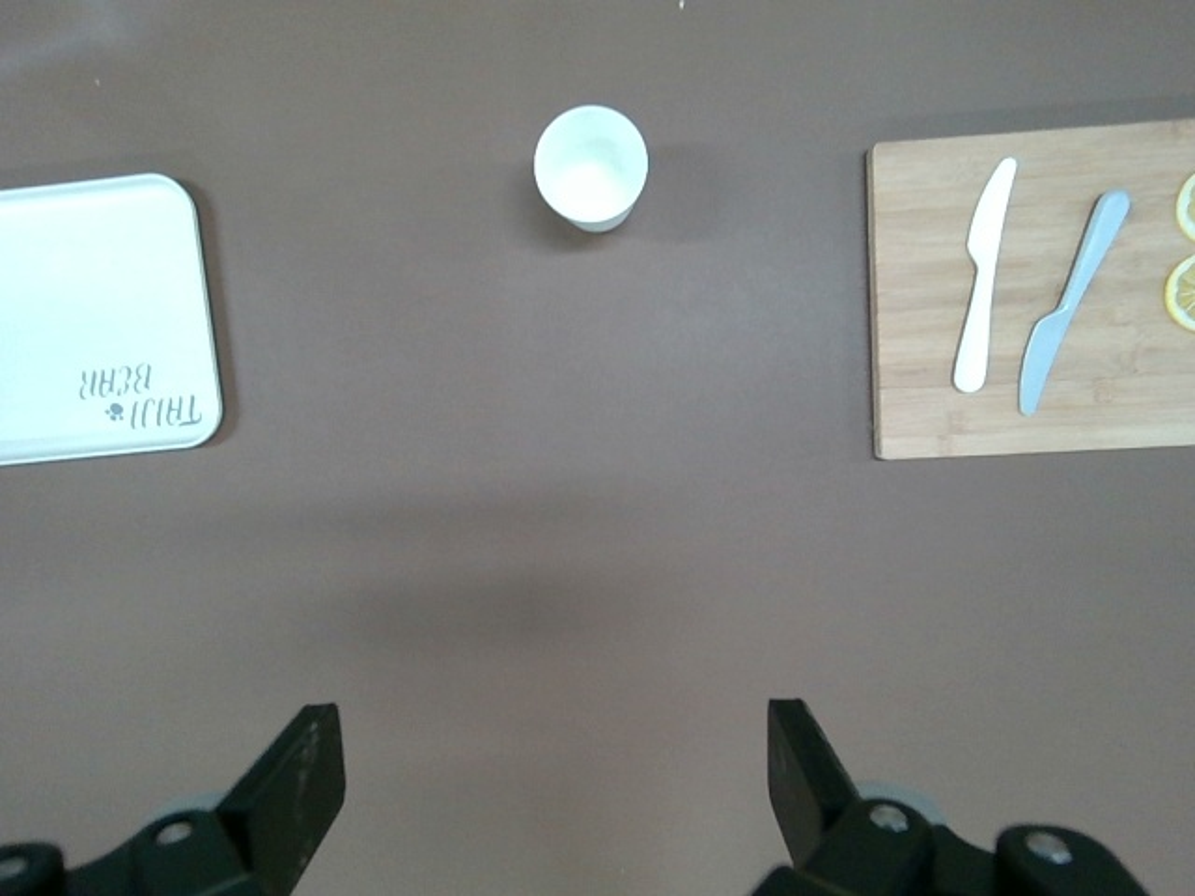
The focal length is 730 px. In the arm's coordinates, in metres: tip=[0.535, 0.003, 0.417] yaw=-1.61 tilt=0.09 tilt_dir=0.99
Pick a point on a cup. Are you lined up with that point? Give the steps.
Cup: at (590, 154)
Spot straight below the gripper: (623, 487)
Offset right in the image ≈ -0.019 m
Offset up in the image ≈ 0.247 m
Image right, in the arm's axes = (cos(yaw), sin(yaw)) = (cos(-1.61), sin(-1.61)) = (-0.039, -0.999)
Image up, in the arm's axes = (-sin(yaw), cos(yaw)) = (0.999, -0.039)
Move = offset right × image right + offset up × image up = -0.019 × (-0.039, -0.999) + 0.247 × (0.999, -0.039) = (0.247, 0.009) m
New position = tip + move = (0.535, 0.003) + (0.247, 0.009) = (0.782, 0.012) m
Distance to move = √(0.247² + 0.009²) = 0.247 m
Lined up (within 0.02 m)? 0.247 ≥ 0.02, so no
